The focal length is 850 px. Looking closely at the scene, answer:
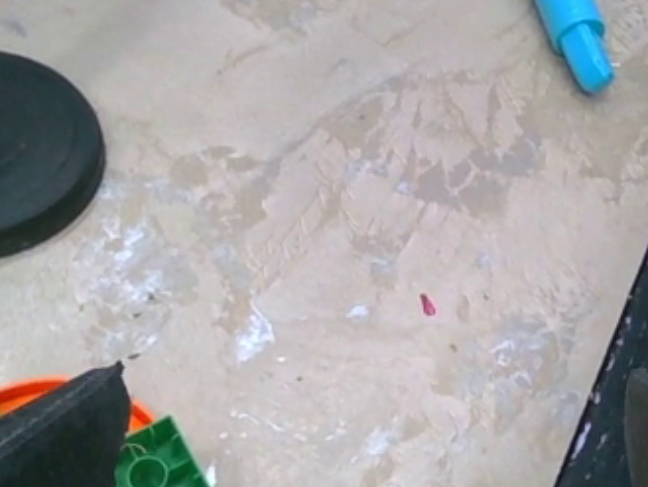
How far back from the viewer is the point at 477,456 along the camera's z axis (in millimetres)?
346

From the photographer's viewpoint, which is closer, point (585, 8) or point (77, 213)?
point (77, 213)

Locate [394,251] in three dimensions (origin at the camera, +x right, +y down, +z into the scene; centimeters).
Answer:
(3.4, 0.4, 39.8)

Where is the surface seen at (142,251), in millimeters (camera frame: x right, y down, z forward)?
(-77, 4, 379)

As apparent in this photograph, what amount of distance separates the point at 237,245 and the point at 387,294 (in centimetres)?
7.1

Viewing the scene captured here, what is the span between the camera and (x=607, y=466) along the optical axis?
0.347 metres

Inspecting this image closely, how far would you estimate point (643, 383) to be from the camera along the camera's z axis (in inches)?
5.22

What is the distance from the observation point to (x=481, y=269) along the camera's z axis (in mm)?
400

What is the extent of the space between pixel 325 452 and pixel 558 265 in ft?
0.498

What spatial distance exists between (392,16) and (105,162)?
0.625 ft

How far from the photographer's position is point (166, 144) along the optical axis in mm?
414

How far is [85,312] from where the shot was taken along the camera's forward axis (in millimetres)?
359

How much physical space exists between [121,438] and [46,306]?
22.6 centimetres

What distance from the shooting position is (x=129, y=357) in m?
0.351

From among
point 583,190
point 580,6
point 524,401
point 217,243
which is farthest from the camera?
point 580,6

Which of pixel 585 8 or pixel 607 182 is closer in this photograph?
pixel 607 182

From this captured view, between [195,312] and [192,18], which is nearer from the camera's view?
[195,312]

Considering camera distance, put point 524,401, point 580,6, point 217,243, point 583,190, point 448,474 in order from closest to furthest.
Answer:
point 448,474 → point 524,401 → point 217,243 → point 583,190 → point 580,6

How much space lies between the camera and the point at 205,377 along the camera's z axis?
13.78 inches

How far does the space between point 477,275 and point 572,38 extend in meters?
0.167

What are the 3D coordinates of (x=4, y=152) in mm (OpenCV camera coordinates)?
(-135, -39, 379)

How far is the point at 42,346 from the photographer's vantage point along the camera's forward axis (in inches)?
13.72

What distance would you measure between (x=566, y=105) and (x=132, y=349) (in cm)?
27.4
